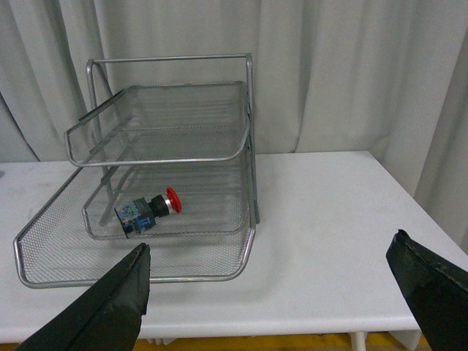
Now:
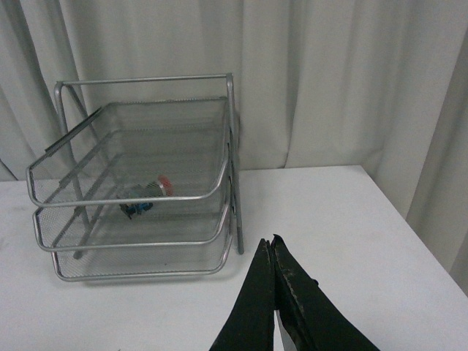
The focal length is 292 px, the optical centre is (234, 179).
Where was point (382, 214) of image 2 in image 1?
[389, 192]
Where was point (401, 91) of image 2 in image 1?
[408, 76]
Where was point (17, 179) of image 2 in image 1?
[39, 160]
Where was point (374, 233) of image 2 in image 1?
[382, 208]
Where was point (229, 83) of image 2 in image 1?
[248, 62]
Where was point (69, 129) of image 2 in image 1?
[98, 104]
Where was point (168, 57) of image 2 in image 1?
[189, 42]
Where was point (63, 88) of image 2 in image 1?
[94, 66]
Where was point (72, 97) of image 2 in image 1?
[100, 76]
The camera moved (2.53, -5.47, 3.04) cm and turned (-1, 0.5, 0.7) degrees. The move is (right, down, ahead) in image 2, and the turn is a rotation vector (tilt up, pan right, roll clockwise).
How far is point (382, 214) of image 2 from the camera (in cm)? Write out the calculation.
Same point in image 1: (389, 192)
Lens distortion: small
Without the rotation = (389, 192) rotated by (1, -0.5, -0.7) degrees = (386, 185)
Parallax in y = 185 − 214 = -29 px
Pixels from centre = 185 − 179 = 6 px
Depth = (focal length × move down − pixels from centre × move ahead) / parallax = (292 × (-5.47) − 6 × 3.04) / (-29) = (-1597.24 − 18.24) / (-29) = -1615.48 / (-29) = 55.7 cm
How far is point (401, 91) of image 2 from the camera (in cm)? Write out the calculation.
Same point in image 1: (408, 76)
Lens distortion: small
Without the rotation = (408, 76) rotated by (1, -0.5, -0.7) degrees = (404, 69)
Parallax in y = 69 − 91 = -22 px
Pixels from centre = 69 − 179 = -110 px
Depth = (focal length × move down − pixels from centre × move ahead) / parallax = (292 × (-5.47) − (-110) × 3.04) / (-22) = (-1597.24 − (-334.4)) / (-22) = -1262.84 / (-22) = 57.4 cm
